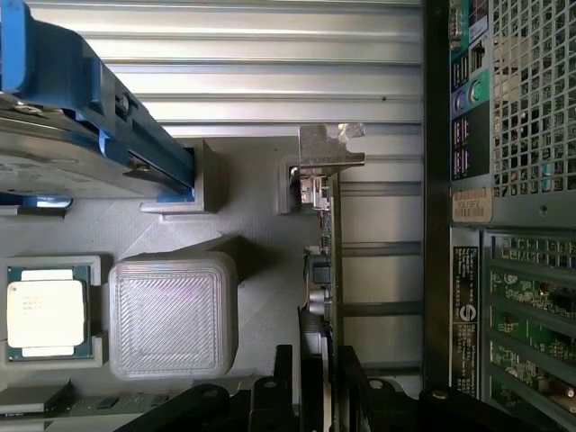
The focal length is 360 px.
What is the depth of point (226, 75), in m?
0.228
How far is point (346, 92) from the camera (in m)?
0.232
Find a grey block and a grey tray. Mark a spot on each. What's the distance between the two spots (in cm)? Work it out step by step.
Grey block: at (173, 315), depth: about 8.0 cm
Grey tray: at (253, 220), depth: about 22.2 cm
Gap across the image: about 2.2 cm
Depth gap = 22.2 - 8.0 = 14.2 cm
Total distance = sqrt(gap across the image^2 + depth gap^2) = sqrt(2.2^2 + 14.2^2) = 14.4 cm
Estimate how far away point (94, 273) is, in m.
0.204
